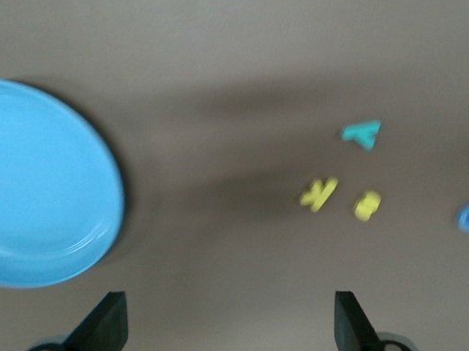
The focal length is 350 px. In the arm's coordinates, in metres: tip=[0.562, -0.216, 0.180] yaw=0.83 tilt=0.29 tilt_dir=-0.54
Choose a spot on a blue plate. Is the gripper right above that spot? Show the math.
Blue plate: pixel (43, 193)
Going straight down, the gripper lands at: (231, 161)
Offset right in the picture ≈ -0.177 m
Offset up in the picture ≈ -0.022 m
Picture right, in the arm's axes = (cos(yaw), sin(yaw)) = (cos(0.83), sin(0.83)) = (0.675, 0.738)
Picture up, in the arm's axes = (-sin(yaw), cos(yaw)) = (-0.738, 0.675)
Move = offset right × picture right + offset up × picture up = -0.177 × (0.675, 0.738) + (-0.022) × (-0.738, 0.675) = (-0.103, -0.145) m
Goal = tip + move = (0.562, -0.216) + (-0.103, -0.145) = (0.459, -0.361) m
Length of the move = √((-0.103)² + (-0.145)²) = 0.178 m
Lined up (within 0.02 m)? 0.178 ≥ 0.02, so no
